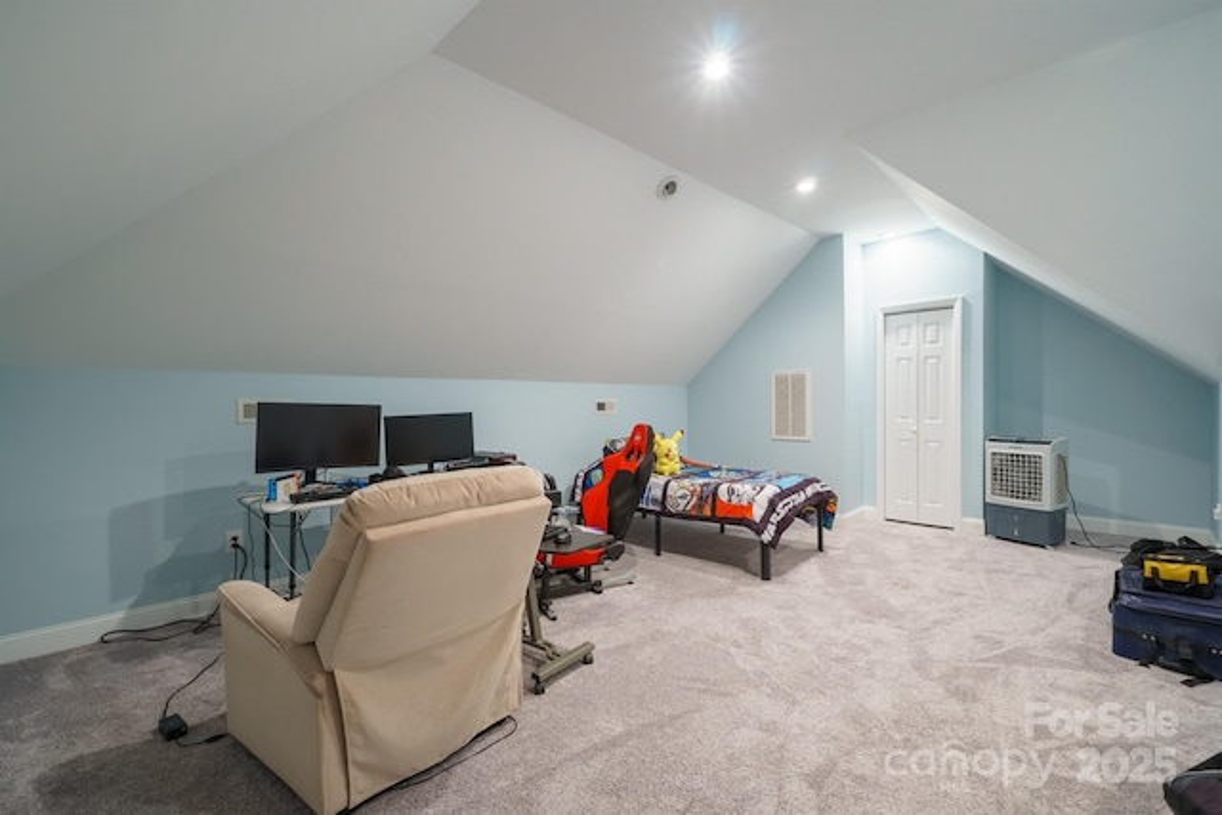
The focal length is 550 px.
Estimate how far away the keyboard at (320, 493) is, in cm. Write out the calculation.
Edge pixels: (290, 496), (358, 488)
True size ≈ 38.1 cm
Size in the image = sqrt((358 - 290)^2 + (496 - 488)^2) = 68 px
Distance = focal length * true size / size in the image = 550 * 38.1 / 68 = 308.2 cm
